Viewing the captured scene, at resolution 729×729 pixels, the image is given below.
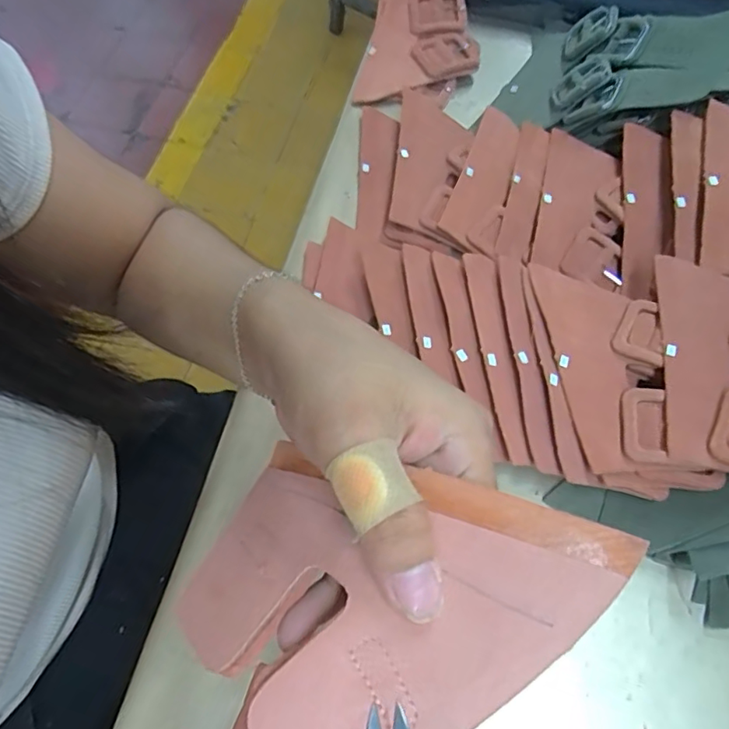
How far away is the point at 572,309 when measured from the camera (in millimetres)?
351

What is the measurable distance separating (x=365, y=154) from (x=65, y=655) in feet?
1.376

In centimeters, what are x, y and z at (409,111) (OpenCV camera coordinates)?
(4.1, -21.8, 47.7)

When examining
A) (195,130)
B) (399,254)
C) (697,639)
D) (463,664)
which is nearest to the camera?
(463,664)

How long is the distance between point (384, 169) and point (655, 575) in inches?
13.79

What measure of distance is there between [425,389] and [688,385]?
209mm

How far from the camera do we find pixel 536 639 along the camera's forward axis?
0.499ft

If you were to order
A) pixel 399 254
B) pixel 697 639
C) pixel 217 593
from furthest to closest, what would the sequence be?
pixel 399 254
pixel 697 639
pixel 217 593

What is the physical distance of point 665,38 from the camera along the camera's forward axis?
44.7cm

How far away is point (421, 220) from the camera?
40.6 cm

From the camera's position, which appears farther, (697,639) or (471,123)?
(471,123)

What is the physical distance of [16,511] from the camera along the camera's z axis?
23.6cm

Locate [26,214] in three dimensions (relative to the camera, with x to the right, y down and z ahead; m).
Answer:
(-0.145, -0.065, 0.251)

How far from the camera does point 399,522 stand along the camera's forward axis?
0.506ft

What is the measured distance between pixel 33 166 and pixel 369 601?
0.765 feet

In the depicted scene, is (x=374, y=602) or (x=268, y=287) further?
(x=268, y=287)

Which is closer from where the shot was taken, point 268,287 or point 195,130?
point 268,287

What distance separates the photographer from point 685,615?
299 mm

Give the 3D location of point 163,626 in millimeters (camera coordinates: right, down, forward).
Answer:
(-110, 146, 310)

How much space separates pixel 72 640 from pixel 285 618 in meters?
0.260

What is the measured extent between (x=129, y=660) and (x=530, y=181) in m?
0.440

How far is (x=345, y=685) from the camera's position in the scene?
0.159 metres

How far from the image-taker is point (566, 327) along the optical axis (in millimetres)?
344
